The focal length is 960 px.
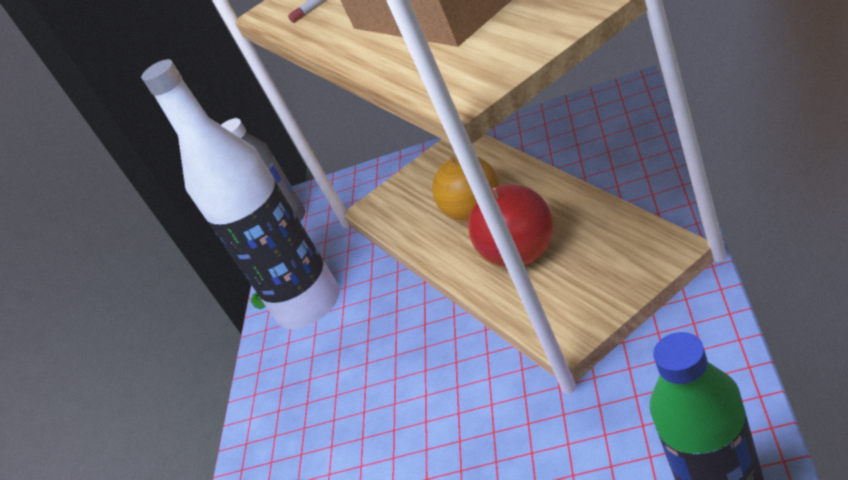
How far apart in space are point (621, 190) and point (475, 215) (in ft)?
0.565

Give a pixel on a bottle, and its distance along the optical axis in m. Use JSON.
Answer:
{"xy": [246, 208], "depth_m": 0.897}

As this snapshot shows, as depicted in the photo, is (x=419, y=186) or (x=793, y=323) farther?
(x=793, y=323)

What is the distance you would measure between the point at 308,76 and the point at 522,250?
251.3cm

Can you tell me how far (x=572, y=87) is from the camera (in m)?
2.601

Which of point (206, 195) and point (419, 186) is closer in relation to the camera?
point (206, 195)

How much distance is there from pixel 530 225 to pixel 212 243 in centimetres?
132.7

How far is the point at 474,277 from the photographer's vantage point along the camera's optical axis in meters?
0.922

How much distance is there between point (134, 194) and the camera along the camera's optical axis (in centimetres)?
310.9

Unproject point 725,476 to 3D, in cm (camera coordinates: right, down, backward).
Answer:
(19.2, 15.0, -60.9)

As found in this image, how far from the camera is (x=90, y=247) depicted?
295.7 centimetres

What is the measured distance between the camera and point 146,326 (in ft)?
8.283

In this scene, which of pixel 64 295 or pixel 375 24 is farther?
pixel 64 295

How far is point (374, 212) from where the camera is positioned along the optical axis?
1.067 m

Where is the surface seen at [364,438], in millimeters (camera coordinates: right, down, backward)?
(-52, 175, -844)

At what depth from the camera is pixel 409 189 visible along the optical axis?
107.5cm

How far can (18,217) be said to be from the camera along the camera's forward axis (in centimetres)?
330.9

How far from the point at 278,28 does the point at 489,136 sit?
1.007 ft
